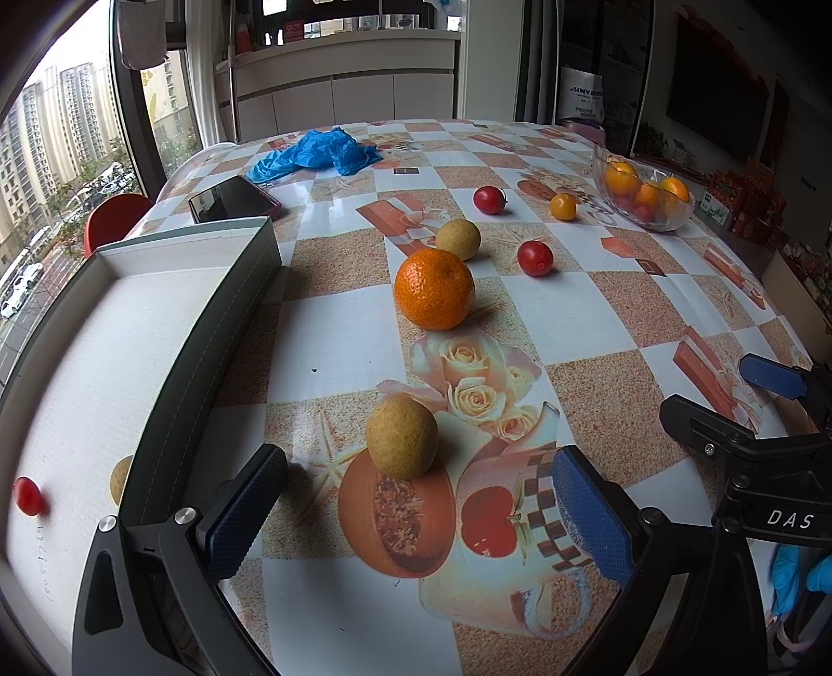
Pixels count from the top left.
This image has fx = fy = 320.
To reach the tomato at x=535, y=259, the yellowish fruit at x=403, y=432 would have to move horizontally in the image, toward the right.
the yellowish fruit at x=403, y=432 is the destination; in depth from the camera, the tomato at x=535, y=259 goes closer
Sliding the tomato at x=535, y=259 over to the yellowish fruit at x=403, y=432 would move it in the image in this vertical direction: down.
